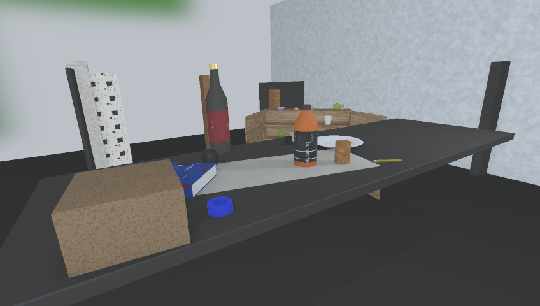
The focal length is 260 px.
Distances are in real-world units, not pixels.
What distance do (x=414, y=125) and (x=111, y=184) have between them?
4.429 feet

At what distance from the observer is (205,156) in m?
0.76

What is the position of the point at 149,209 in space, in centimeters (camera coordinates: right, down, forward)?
(-17.7, 8.3, 38.9)

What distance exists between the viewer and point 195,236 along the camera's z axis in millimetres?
451

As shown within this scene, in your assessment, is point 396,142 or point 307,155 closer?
point 307,155

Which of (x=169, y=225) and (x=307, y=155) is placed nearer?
(x=169, y=225)

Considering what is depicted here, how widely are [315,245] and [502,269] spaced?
1050 millimetres

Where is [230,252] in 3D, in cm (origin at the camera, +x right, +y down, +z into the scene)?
(-25.8, 64.1, 171.0)

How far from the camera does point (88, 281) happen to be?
0.36 meters

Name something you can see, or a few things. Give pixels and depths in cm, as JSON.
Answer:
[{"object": "box", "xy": [120, 215], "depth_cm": 37.3}, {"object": "bottle", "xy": [305, 138], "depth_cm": 74.5}, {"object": "cylinder", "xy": [342, 152], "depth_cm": 77.1}, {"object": "ball", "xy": [210, 156], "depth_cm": 76.0}]

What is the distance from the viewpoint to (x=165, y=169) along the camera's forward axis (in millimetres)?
489

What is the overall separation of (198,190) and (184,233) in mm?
206

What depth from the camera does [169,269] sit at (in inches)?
61.80

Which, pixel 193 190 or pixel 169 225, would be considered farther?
pixel 193 190

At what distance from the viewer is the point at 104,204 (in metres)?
0.36

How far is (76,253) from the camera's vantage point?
1.176 feet

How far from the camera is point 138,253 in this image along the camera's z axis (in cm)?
39.7

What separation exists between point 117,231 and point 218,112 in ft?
1.90
